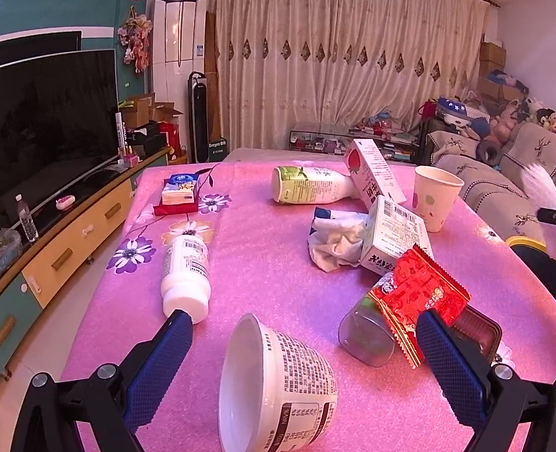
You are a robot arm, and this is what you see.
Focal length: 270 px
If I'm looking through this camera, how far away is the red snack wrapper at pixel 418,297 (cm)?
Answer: Looks like 18.0 cm.
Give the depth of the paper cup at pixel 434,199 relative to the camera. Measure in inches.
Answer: 13.6 in from the camera.
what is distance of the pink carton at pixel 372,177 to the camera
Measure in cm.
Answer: Around 37.9 cm.
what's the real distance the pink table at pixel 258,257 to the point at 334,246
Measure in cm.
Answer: Looks like 9.0 cm.
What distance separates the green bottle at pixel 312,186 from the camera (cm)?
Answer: 40.3 cm.
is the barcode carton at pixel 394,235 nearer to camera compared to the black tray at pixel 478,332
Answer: Nope.
